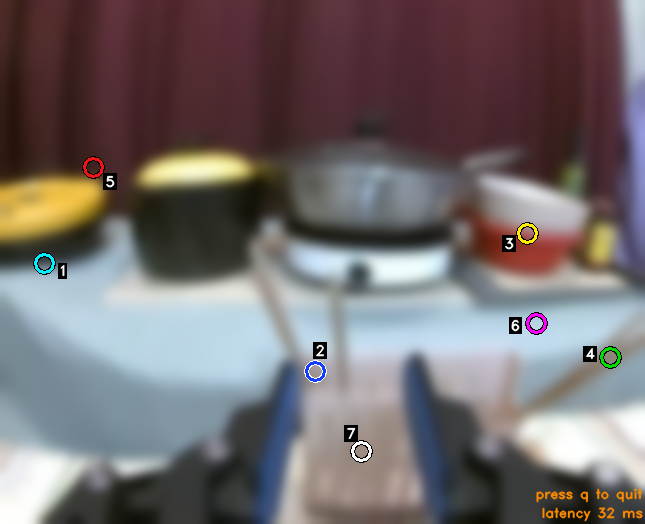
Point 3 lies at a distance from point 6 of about 13.8 centimetres.
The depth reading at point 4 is 22.5 centimetres.
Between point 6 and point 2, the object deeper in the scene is point 6.
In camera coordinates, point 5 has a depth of 85.8 centimetres.
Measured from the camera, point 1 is 52.1 centimetres away.
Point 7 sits 28.0 centimetres from the camera.
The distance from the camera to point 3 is 54.2 centimetres.
